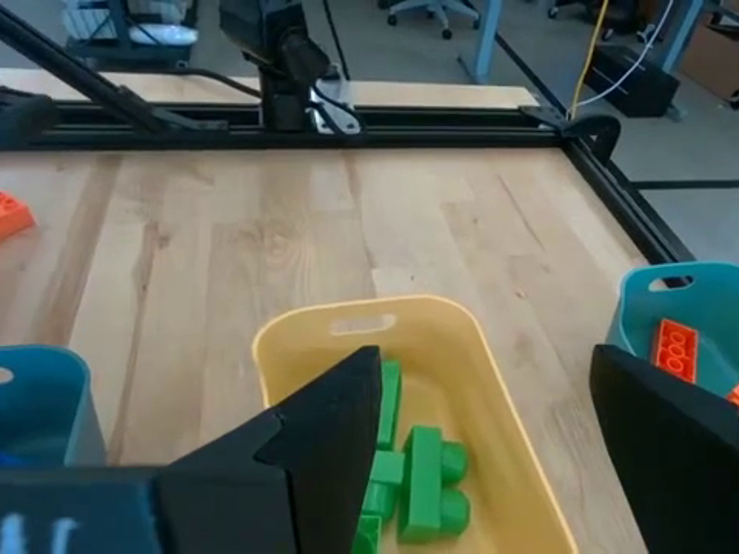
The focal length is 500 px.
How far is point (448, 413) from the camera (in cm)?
36.2
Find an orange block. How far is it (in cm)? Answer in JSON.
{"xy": [676, 337], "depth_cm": 42.2}
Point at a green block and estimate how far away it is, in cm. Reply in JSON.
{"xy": [393, 430], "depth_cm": 31.8}
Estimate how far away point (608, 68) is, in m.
2.94
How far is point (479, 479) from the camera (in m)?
0.32
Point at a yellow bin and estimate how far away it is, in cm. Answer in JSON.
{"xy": [424, 330], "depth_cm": 35.0}
